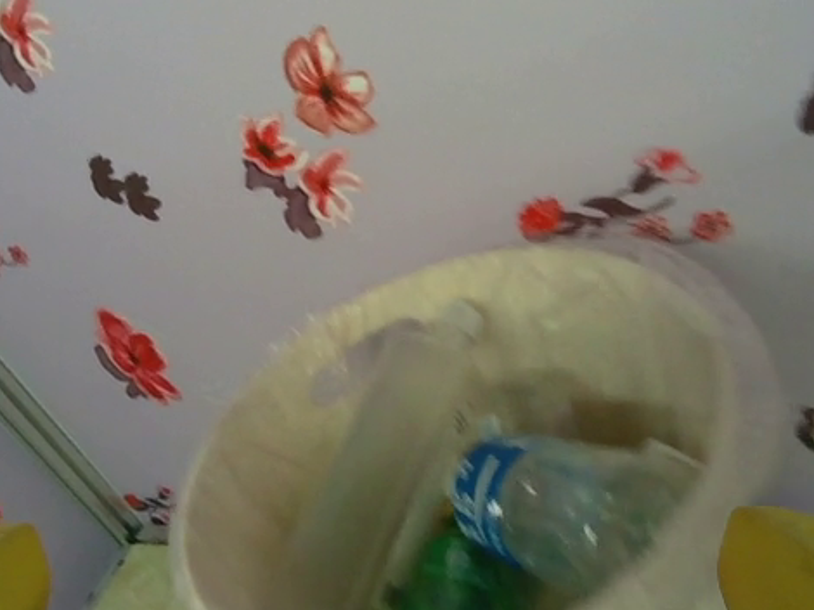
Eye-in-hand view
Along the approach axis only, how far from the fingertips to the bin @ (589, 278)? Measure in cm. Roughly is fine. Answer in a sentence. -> The remaining forward travel before the fingers are even with the bin @ (589, 278) is 27 centimetres.
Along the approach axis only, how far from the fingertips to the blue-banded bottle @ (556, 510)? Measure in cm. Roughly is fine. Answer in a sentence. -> The remaining forward travel before the fingers are even with the blue-banded bottle @ (556, 510) is 15 centimetres.
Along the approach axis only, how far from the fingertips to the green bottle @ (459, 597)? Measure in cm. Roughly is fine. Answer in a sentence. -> The remaining forward travel before the fingers are even with the green bottle @ (459, 597) is 17 centimetres.
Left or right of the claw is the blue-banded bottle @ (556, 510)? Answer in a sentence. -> Relative to the gripper, the blue-banded bottle @ (556, 510) is on the right.
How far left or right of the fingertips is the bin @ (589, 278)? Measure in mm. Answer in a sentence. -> Lining my fingers up with the bin @ (589, 278) takes a sideways move of 120 millimetres to the right.
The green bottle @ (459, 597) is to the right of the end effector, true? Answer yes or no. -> Yes.
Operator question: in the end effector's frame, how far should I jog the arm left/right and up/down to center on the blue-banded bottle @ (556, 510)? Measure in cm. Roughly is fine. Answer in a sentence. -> In the gripper's frame, pointing the fingers straight at the blue-banded bottle @ (556, 510) calls for a shift of 8 centimetres to the right and 14 centimetres down.
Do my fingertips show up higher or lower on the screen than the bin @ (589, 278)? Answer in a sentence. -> In the picture, the fingertips appear lower than the bin @ (589, 278).
